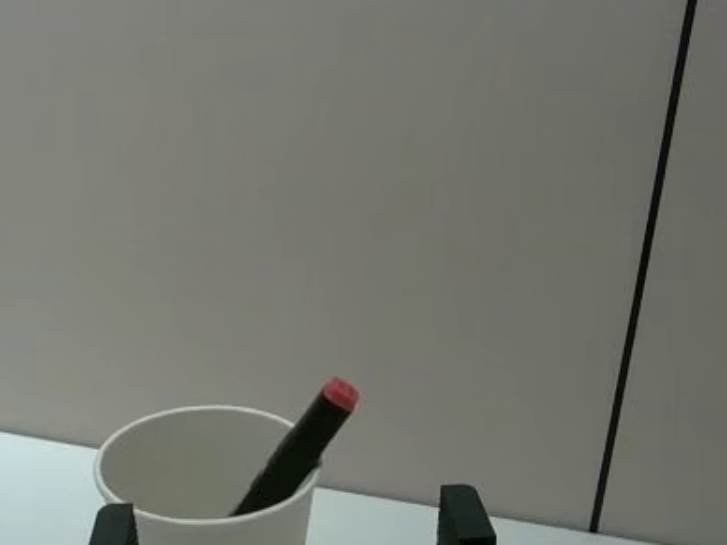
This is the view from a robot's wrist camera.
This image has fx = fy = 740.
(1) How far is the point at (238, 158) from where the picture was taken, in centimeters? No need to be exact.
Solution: 40 centimeters
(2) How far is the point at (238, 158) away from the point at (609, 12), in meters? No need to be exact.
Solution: 0.19 meters
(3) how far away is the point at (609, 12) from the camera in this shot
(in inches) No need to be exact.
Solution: 14 inches
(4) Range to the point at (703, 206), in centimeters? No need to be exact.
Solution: 37 centimeters
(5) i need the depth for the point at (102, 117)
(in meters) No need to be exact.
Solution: 0.40 meters
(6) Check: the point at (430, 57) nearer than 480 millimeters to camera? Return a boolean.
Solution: True
